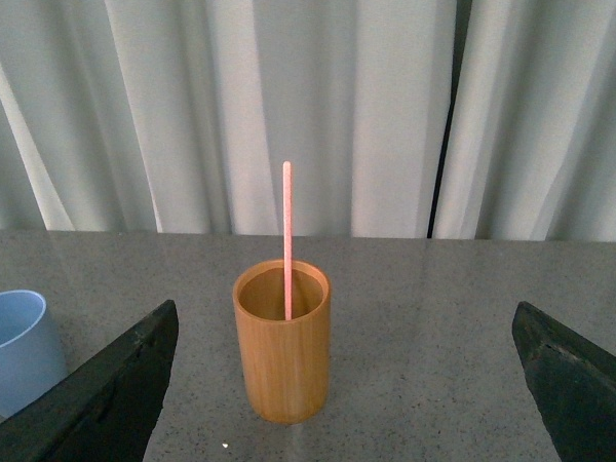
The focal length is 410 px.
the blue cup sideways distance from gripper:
Left 24.2 cm.
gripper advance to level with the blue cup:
15.5 cm.
